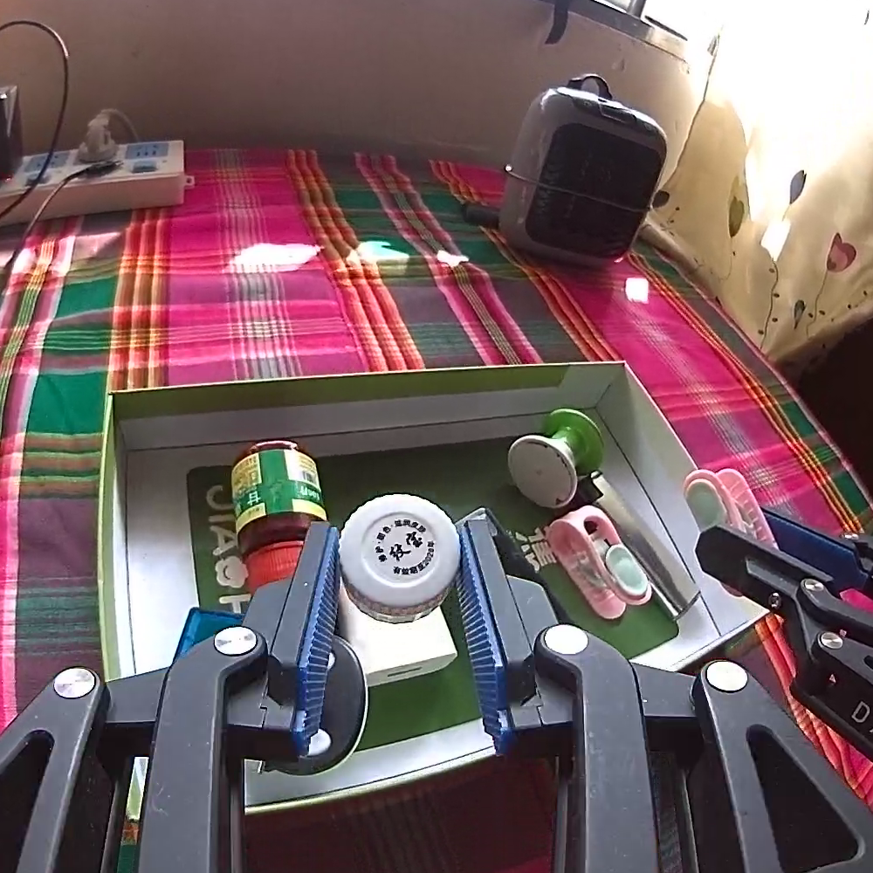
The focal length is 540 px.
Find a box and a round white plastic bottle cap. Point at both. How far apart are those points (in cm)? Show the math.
Box: at (436, 433), depth ≈ 24.1 cm
Round white plastic bottle cap: at (396, 539), depth ≈ 11.4 cm
Gap across the image ≈ 2.4 cm
Depth gap = 24.1 − 11.4 = 12.7 cm
Distance = √(gap across the image² + depth gap²) = √(2.4² + 12.7²) = 12.9 cm
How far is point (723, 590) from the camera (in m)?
0.20
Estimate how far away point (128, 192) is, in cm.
32.5
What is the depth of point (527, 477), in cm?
22.5
